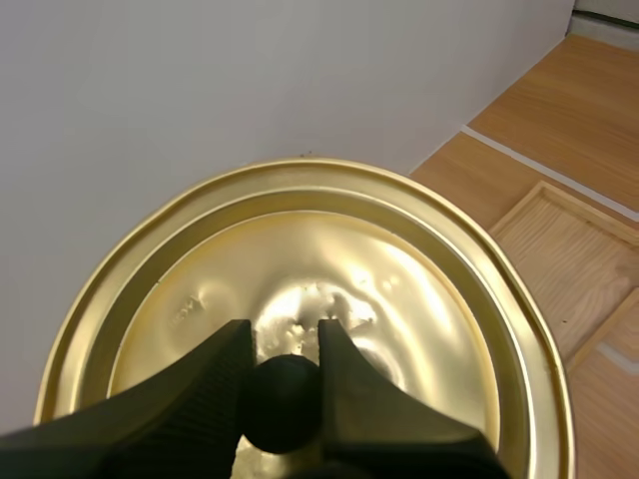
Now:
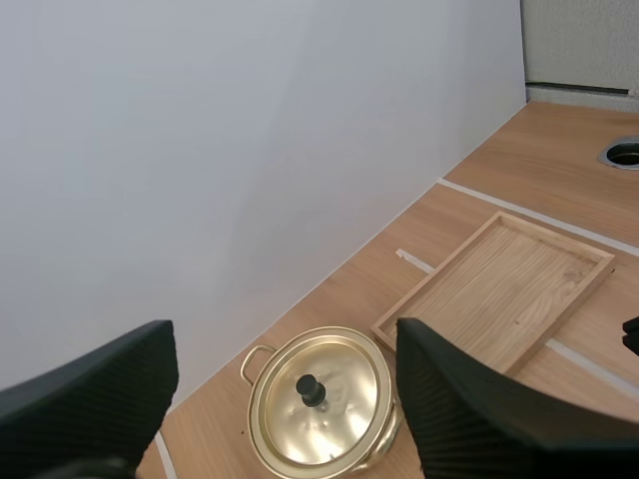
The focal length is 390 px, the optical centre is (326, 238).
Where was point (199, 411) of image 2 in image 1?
hidden
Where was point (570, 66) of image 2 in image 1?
out of view
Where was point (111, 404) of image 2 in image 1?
on the gripper
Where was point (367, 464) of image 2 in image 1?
out of view
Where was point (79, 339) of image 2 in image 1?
hidden
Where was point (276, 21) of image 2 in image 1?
out of view
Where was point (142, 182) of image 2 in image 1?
hidden
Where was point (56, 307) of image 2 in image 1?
hidden
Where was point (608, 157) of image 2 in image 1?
out of view
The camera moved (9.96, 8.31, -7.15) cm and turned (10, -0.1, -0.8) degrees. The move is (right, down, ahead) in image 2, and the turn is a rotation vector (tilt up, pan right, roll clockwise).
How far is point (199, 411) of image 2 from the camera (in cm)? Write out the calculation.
In image 1: hidden, so can't triangulate
Estimated depth ≈ 55.5 cm
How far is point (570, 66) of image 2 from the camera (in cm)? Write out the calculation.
In image 1: out of view, so can't triangulate
Estimated depth ≈ 66.8 cm
